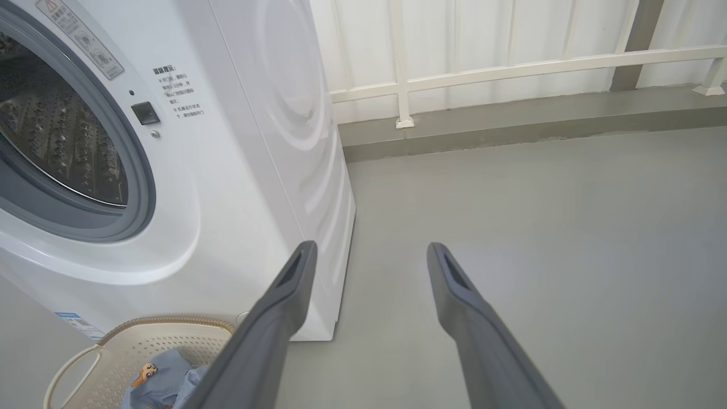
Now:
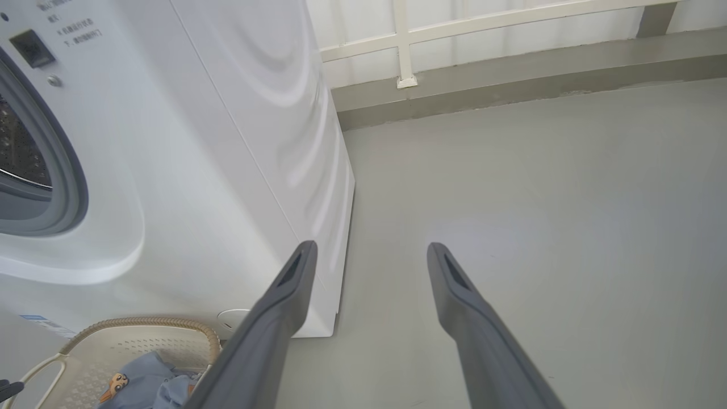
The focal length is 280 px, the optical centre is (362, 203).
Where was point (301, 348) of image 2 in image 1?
[301, 351]
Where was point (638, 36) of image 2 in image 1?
[611, 89]
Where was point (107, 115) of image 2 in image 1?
[193, 160]
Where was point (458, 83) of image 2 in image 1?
[450, 125]
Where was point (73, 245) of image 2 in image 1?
[127, 251]
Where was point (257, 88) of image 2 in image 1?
[288, 139]
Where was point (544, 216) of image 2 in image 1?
[518, 245]
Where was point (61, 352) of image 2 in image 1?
[98, 343]
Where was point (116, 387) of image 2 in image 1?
[146, 374]
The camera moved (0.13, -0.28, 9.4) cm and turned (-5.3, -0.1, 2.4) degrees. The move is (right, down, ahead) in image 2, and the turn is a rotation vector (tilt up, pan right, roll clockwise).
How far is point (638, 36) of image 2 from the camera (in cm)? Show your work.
Same point in image 1: (611, 89)
Lens distortion: too large to triangulate
Depth: about 87.2 cm
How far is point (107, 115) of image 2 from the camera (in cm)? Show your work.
Same point in image 1: (193, 160)
Lens distortion: too large to triangulate
Depth: about 18.8 cm
